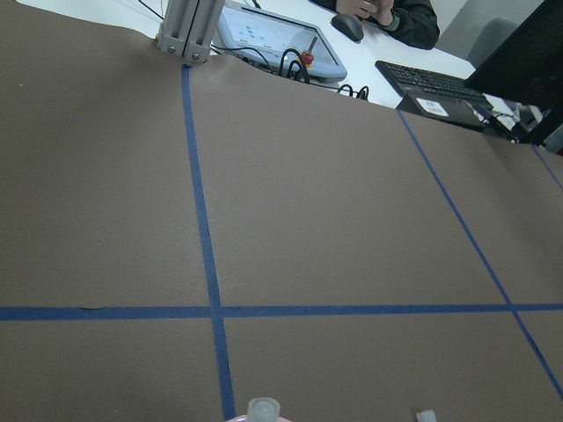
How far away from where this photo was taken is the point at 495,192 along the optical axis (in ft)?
2.31

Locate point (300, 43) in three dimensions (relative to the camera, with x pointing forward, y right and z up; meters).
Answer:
(0.940, 0.044, 0.390)

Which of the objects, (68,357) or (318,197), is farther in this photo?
(318,197)

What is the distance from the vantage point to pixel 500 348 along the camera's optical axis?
466 millimetres

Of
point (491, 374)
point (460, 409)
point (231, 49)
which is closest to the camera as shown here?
point (460, 409)

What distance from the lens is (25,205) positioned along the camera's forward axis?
1.090 ft

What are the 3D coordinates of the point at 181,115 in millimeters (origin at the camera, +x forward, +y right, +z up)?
(483, -118, 115)

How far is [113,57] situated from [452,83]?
1.07 meters

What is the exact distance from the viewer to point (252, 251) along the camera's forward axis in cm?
40.2

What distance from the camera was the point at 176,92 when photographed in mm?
506

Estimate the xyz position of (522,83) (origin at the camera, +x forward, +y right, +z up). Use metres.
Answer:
(0.948, 0.562, 0.302)

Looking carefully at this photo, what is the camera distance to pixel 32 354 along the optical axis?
0.27 m

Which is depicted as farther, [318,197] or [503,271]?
[503,271]

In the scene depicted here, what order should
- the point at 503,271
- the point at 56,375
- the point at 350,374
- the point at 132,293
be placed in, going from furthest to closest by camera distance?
1. the point at 503,271
2. the point at 350,374
3. the point at 132,293
4. the point at 56,375

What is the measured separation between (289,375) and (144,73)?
390mm

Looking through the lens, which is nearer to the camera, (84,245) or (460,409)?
(84,245)

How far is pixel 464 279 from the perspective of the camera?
0.52 metres

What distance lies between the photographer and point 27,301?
11.36 inches

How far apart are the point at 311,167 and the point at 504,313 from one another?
0.30 meters

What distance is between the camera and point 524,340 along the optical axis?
49.3cm

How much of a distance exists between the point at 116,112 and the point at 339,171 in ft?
0.93

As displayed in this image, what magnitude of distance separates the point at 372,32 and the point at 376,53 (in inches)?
5.74

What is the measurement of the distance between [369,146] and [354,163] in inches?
2.41
